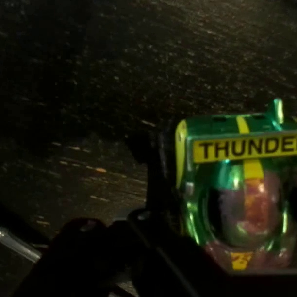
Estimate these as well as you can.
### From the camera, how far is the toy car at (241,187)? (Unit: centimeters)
13.3 centimeters

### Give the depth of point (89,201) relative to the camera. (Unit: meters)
0.195 meters

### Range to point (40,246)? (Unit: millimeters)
197 millimeters

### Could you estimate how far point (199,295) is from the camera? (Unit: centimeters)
7.8 centimeters

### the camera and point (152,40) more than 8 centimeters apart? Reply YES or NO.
YES

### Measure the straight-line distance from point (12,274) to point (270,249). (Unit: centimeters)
13.9 centimeters

